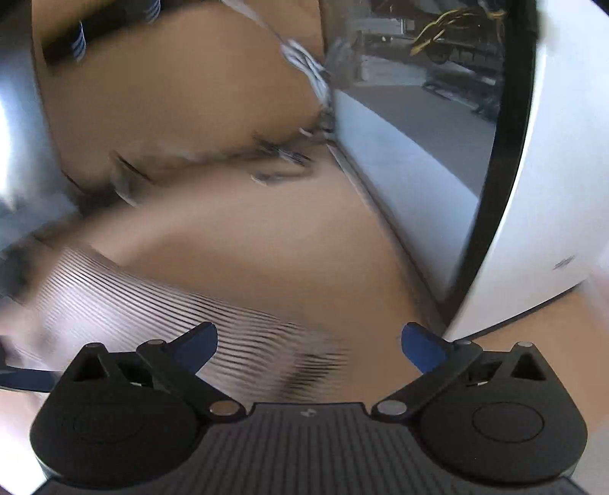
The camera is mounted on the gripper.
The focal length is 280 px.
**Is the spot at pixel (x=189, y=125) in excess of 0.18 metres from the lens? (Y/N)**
Y

